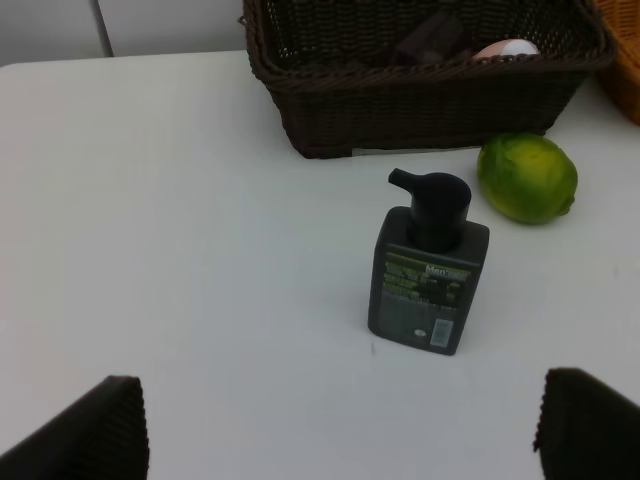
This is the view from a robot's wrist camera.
For the dark brown basket at (x=314, y=49) to end up at the lime, does it shift right or left?
[a] left [b] right
b
To end up at the dark bottle, should the dark brown basket at (x=314, y=49) be nudged left or right?
[a] left [b] right
b
Is the dark bottle narrow enough for gripper fingers that max out at 81 millimeters?
[a] Yes [b] No
a
Judging by the image, which way, down or up, should the dark bottle go to reach the lime?
[a] down [b] up
b
If the dark bottle is the reference, is the dark brown basket at (x=314, y=49) farther from the camera or closer?
[a] closer [b] farther
b
If the dark bottle were slid to the dark brown basket at (x=314, y=49), which way would it move in the image, down or up?
[a] down [b] up
b
